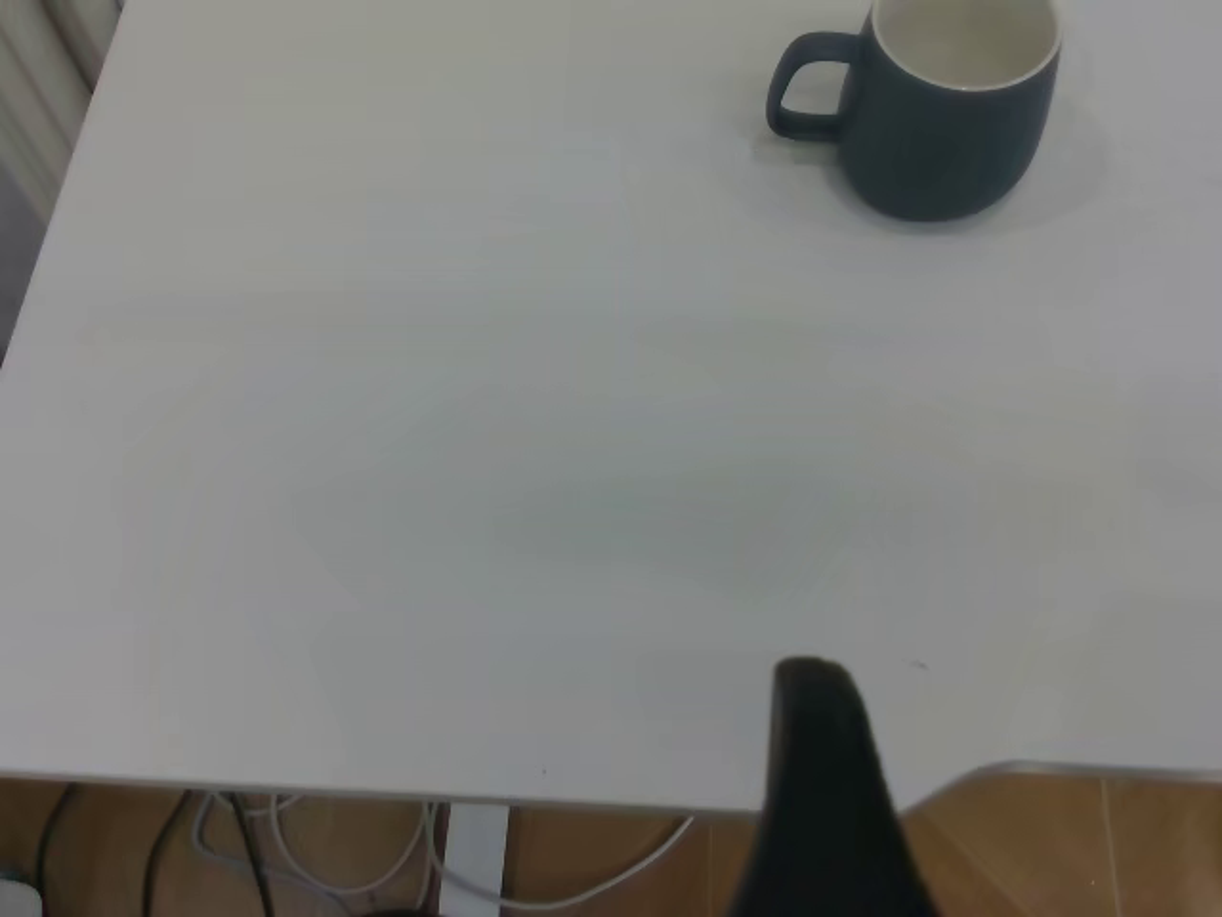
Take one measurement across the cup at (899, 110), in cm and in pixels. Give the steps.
Physical size ~ 12.4 cm
Opposite edges: (768, 110), (1047, 110)
Size in pixels = 1047 - 768 = 279 px
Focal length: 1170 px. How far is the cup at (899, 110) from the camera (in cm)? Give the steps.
Depth = focal length * physical size / size in pixels = 1170 * 12.4 / 279 = 52.0 cm
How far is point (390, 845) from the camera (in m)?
1.262
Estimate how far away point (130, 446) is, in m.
0.508
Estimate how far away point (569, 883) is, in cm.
124.0
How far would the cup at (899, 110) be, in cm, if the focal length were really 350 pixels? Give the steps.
Depth = focal length * physical size / size in pixels = 350 * 12.4 / 279 = 15.6 cm
